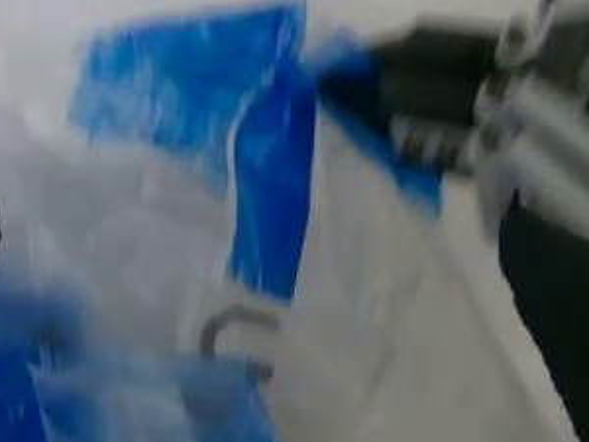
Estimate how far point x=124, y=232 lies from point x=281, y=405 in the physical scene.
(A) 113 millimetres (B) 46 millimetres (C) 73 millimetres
(A) 113 millimetres
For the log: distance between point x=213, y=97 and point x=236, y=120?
9 millimetres
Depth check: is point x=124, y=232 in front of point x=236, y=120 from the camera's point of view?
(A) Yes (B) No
(B) No
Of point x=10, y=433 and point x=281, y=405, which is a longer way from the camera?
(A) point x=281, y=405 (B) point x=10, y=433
(A) point x=281, y=405
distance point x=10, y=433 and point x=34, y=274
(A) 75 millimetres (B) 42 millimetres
(B) 42 millimetres
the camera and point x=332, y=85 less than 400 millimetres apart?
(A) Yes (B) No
(A) Yes
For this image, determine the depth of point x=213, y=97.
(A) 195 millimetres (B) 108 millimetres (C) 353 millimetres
(A) 195 millimetres
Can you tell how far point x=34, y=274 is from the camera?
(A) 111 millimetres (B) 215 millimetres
(B) 215 millimetres
